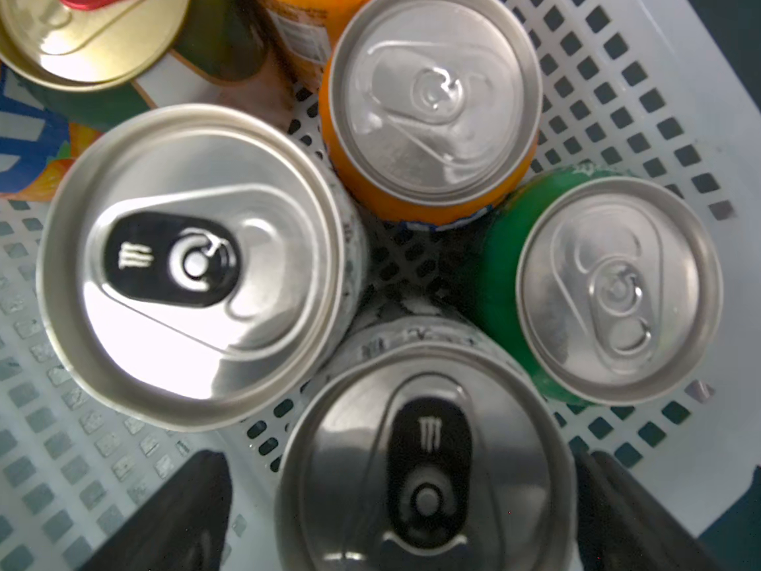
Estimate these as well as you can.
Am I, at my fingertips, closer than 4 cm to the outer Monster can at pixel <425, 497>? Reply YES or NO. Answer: YES.
